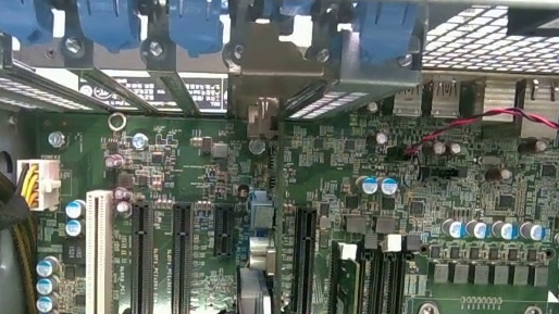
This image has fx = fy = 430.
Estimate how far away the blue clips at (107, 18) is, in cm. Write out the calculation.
Real span ≈ 1.2 cm
Edge pixels: (81, 23), (134, 14)
Span in the image = √((134 - 81)² + (23 - 14)²) = 54 px
Depth = focal length × real span / span in the image = 430 × 1.2 / 54 = 9.6 cm
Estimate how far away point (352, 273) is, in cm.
20.2
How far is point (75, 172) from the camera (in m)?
0.214
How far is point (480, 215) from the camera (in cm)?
21.8
